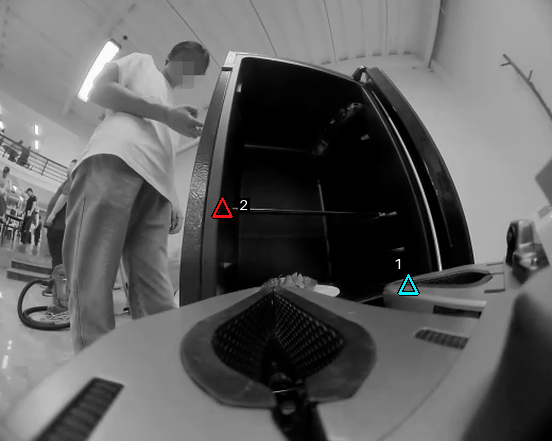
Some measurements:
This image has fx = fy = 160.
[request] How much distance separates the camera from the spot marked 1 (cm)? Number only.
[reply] 11
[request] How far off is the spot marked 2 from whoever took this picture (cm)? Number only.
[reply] 17
